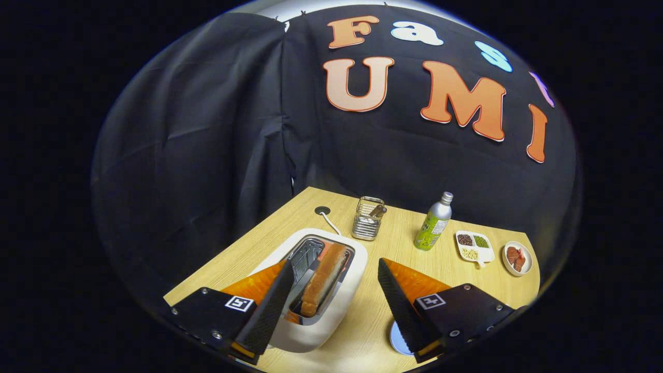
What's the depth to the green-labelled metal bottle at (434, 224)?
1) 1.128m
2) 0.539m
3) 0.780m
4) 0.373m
4

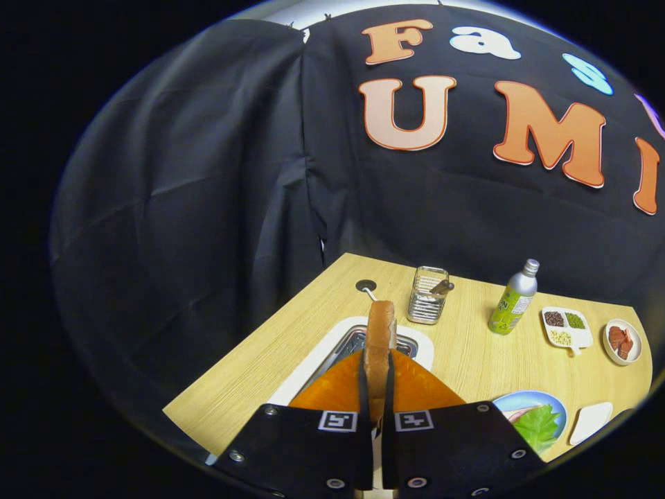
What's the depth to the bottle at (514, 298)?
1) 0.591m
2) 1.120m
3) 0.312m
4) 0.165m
3

